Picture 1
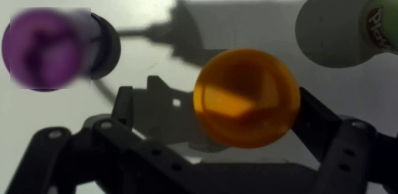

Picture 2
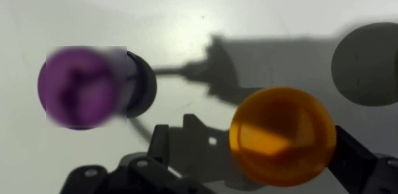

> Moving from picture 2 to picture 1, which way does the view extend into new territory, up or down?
down
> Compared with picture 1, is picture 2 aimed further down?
no
